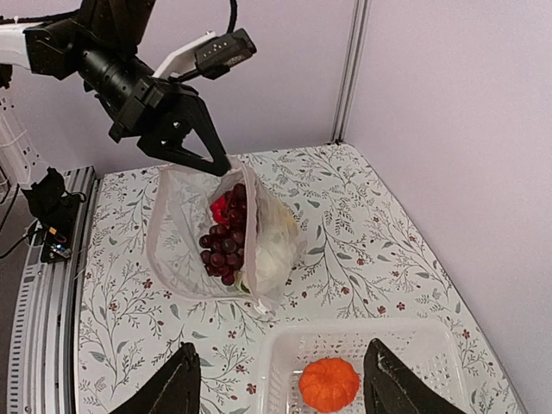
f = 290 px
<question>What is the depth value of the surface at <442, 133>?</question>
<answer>50 cm.</answer>
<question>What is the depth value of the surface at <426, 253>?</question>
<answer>56 cm.</answer>
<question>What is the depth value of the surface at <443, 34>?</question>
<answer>43 cm.</answer>
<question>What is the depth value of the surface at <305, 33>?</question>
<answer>64 cm.</answer>
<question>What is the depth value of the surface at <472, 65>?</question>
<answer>39 cm.</answer>
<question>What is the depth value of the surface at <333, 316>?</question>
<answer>46 cm.</answer>
